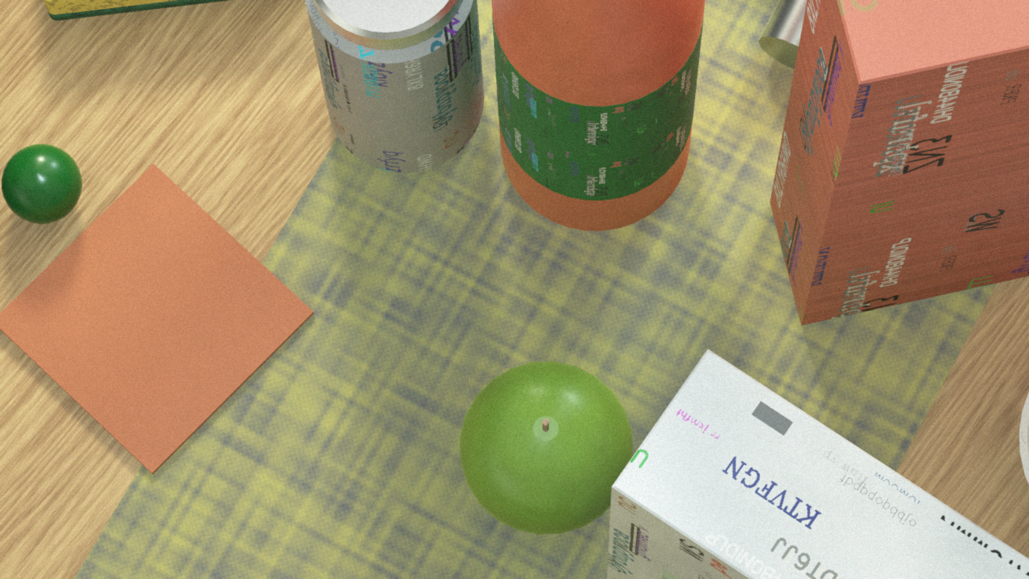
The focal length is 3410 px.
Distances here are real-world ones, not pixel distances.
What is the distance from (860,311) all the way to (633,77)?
198 mm

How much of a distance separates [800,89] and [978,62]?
13.6 cm

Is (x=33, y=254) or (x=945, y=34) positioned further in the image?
(x=33, y=254)

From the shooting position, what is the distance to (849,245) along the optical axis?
1247 mm

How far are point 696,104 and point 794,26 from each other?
0.052 m

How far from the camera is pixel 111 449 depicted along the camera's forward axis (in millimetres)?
1336

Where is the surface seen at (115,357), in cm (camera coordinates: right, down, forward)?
(-15.7, 2.7, 134.2)

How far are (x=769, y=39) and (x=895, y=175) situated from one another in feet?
0.630

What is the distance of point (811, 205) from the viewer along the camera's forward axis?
1.241 m

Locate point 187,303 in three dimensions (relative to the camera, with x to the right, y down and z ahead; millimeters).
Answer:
(-129, 5, 1348)

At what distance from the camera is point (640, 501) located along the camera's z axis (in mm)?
1124

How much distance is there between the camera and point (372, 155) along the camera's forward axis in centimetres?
134.5

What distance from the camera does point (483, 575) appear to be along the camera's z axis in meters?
1.318

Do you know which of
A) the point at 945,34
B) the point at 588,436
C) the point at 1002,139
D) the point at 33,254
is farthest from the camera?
the point at 33,254

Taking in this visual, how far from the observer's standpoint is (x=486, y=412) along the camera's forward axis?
128.2 centimetres

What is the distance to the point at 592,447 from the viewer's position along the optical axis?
4.178ft

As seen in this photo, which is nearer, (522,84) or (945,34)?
(945,34)
